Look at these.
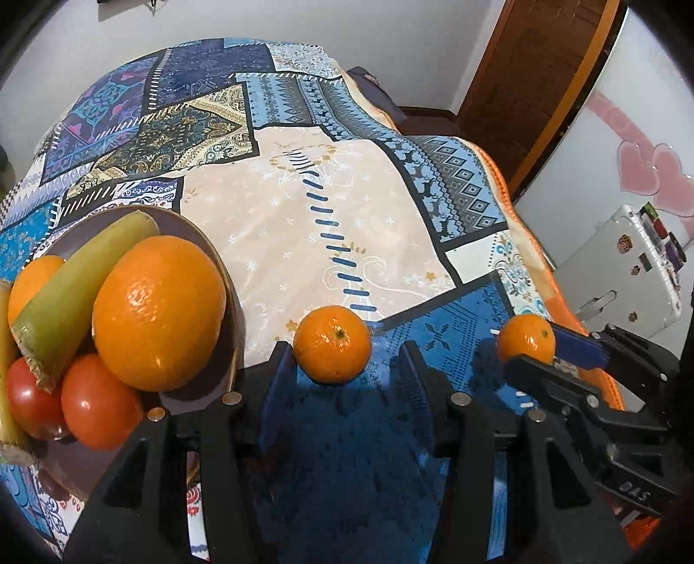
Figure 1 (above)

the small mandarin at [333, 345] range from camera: 11.2 centimetres
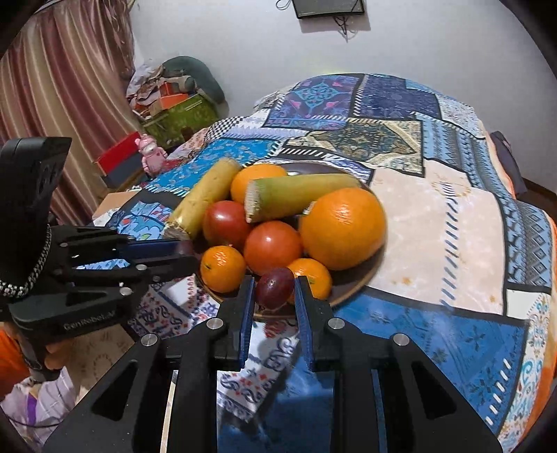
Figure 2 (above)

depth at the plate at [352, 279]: 15.5 centimetres
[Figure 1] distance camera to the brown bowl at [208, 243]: 13.9 centimetres
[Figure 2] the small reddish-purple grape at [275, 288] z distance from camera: 10.8 centimetres
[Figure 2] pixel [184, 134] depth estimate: 108.3 centimetres
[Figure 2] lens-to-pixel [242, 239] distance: 18.1 centimetres
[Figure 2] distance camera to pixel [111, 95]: 106.8 centimetres
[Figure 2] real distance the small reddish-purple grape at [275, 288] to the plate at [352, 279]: 7.7 centimetres
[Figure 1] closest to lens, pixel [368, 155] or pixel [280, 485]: pixel [280, 485]
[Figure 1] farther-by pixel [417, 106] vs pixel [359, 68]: 48.1 centimetres
